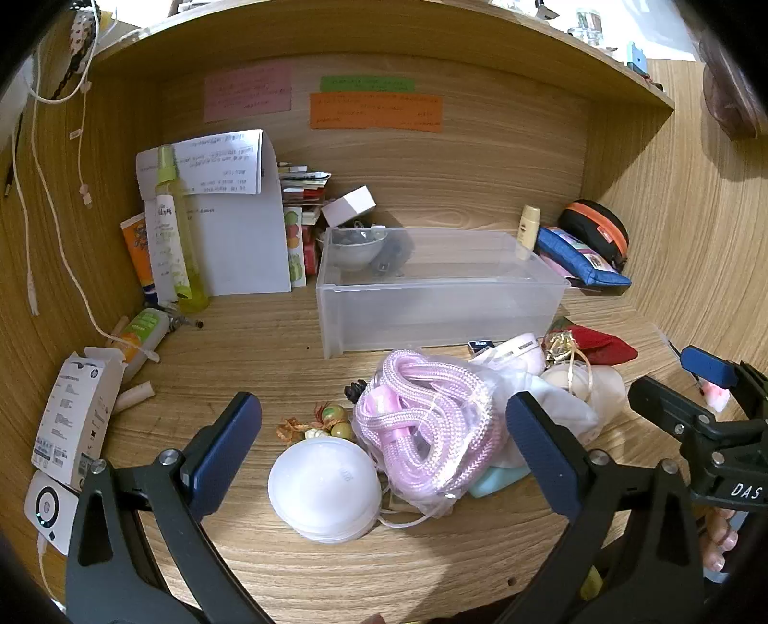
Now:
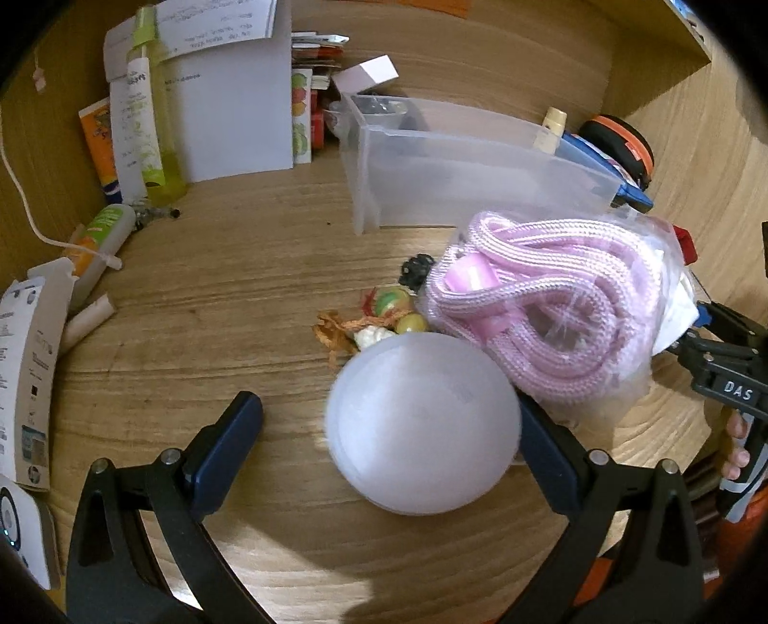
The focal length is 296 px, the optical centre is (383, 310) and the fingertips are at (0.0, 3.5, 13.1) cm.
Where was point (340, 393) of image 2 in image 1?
[277, 467]
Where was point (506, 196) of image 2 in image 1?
[463, 313]
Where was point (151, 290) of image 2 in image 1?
[181, 384]
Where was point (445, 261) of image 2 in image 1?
[367, 389]
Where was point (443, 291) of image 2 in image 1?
[363, 410]
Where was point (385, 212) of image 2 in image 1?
[347, 341]
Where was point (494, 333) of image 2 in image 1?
[387, 442]
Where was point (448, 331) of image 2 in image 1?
[362, 437]
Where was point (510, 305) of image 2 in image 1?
[394, 426]
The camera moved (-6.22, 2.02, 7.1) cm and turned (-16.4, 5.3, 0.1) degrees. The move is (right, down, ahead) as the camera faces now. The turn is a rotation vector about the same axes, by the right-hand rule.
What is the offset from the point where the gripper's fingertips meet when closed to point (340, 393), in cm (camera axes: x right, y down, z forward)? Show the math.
In image 1: (277, 467)
Lens distortion: too large to triangulate
Depth by eye ≈ 9.2 cm
Right of the camera = (x - centre x) × depth / focal length = (340 - 383) × 9.2 / 296 = -1.3 cm
Down from the camera = (y - centre y) × depth / focal length = (393 - 310) × 9.2 / 296 = 2.6 cm
Offset = (right, down, depth) - fingertips = (-1.3, 2.6, 9.2) - (0.0, 3.5, 13.1) = (-1.3, -0.9, -3.9) cm
If I closed now, would that point be between the fingertips? maybe
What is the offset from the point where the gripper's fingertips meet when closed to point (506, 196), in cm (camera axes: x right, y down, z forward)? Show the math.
In image 1: (463, 313)
Lens distortion: too large to triangulate
Depth by eye ≈ 20.4 cm
Right of the camera ≈ 9.6 cm
Down from the camera ≈ -8.9 cm
Offset = (right, down, depth) - fingertips = (9.6, -8.9, 20.4) - (0.0, 3.5, 13.1) = (9.6, -12.4, 7.3) cm
If I closed now, would that point be between the fingertips? no
